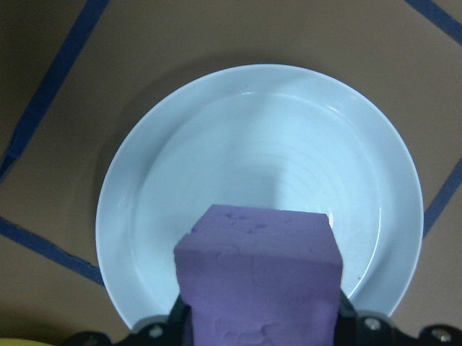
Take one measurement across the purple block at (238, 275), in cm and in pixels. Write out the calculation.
Real size ~ 5.7 cm
Edges: (177, 275), (341, 275)
Size in pixels = 341 - 177 = 164 px
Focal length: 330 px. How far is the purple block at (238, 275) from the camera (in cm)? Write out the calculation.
Depth = focal length * real size / size in pixels = 330 * 5.7 / 164 = 11.5 cm
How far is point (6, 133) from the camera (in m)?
0.189
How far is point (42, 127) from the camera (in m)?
0.190
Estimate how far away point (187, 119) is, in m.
0.193
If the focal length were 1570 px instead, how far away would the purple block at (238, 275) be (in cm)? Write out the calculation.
Depth = focal length * real size / size in pixels = 1570 * 5.7 / 164 = 54.6 cm
